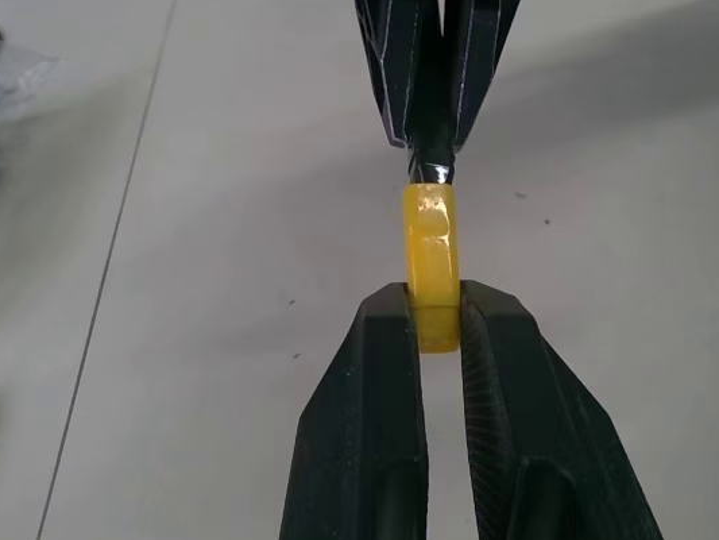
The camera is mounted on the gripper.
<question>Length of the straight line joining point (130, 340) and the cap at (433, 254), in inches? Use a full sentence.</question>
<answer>The Euclidean distance from point (130, 340) to the cap at (433, 254) measures 7.6 inches.</answer>
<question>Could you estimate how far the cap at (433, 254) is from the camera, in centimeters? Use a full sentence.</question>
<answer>In camera coordinates, the cap at (433, 254) has a depth of 10.2 centimeters.</answer>
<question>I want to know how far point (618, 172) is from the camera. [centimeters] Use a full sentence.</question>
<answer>The range from the camera to point (618, 172) is 23.3 centimeters.</answer>
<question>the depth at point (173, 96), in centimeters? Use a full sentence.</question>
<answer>Relative to the camera, point (173, 96) sits at a depth of 36.4 centimeters.</answer>
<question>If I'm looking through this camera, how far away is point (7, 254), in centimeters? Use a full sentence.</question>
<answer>Point (7, 254) has a depth from the camera of 30.5 centimeters.</answer>
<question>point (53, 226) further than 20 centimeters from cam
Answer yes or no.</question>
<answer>yes</answer>
